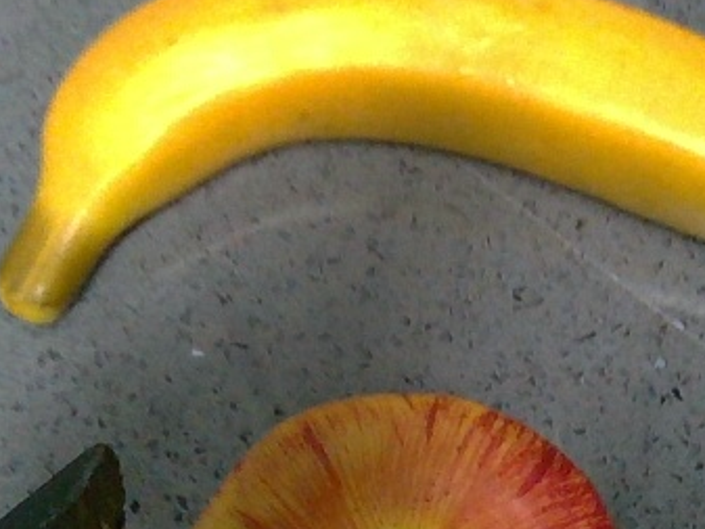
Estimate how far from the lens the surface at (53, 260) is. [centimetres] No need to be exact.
18 cm
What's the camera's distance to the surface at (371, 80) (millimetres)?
174 mm
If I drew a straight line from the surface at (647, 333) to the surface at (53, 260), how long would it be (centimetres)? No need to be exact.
13 cm
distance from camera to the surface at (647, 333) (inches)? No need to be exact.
7 in
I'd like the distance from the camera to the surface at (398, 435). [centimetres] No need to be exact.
11 cm
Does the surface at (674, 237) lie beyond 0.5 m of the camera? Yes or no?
No
